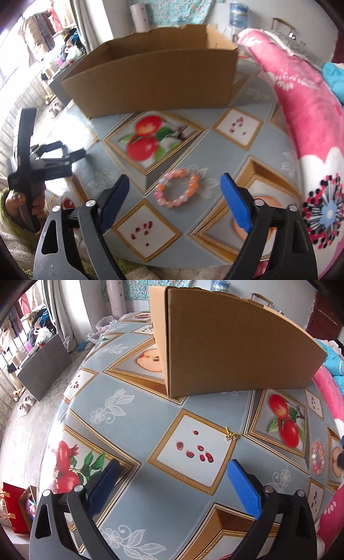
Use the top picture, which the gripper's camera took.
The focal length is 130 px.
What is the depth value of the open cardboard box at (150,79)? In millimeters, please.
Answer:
154mm
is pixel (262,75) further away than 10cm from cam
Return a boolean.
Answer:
True
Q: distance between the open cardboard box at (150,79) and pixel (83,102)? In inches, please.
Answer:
5.5in
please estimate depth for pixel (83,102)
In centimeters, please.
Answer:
19.3cm
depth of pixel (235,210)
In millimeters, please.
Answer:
76mm
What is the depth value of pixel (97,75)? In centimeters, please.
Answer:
14.8cm
